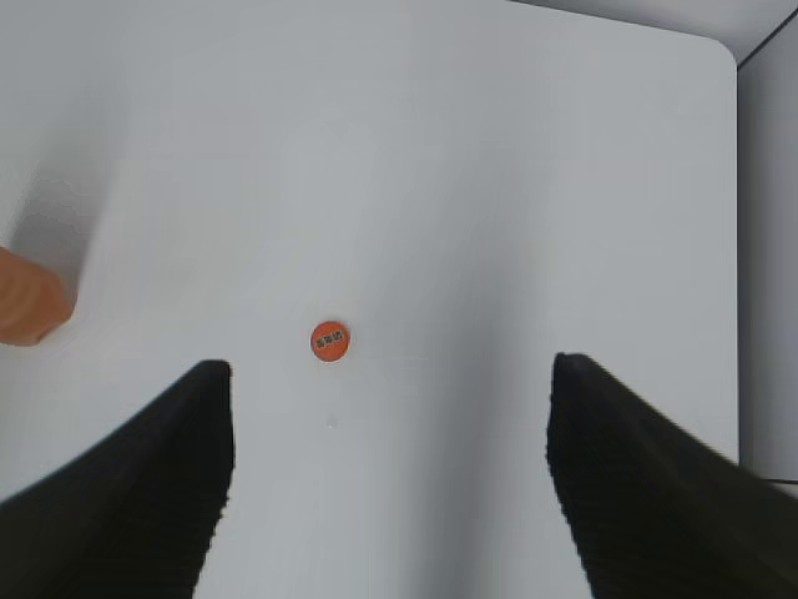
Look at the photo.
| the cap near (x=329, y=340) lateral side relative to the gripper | left |
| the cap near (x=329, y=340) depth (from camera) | 46cm |
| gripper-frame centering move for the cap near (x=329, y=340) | left by 4cm and down by 16cm |
